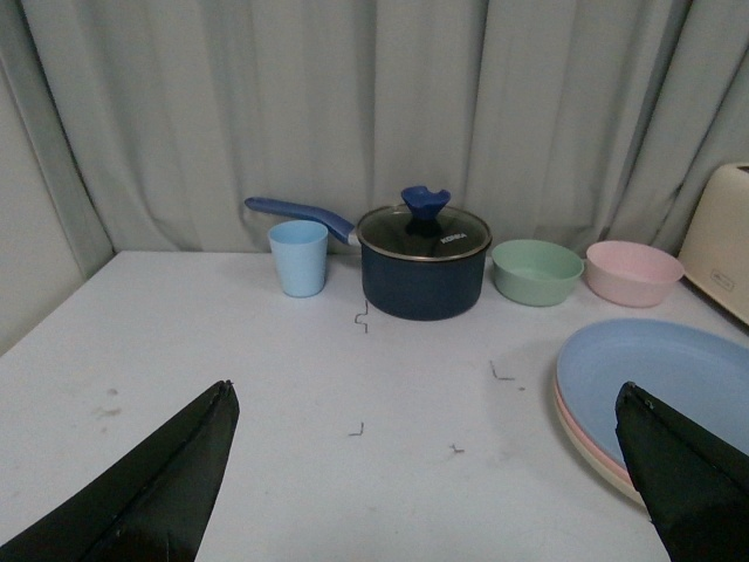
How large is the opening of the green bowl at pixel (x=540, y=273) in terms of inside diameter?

around 110 mm

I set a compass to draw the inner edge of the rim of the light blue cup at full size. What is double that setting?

around 66 mm

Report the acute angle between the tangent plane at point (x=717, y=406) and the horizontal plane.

around 8 deg

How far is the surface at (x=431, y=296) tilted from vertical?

around 8 deg

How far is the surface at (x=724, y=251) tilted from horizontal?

around 90 deg

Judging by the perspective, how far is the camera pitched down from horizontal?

around 30 deg

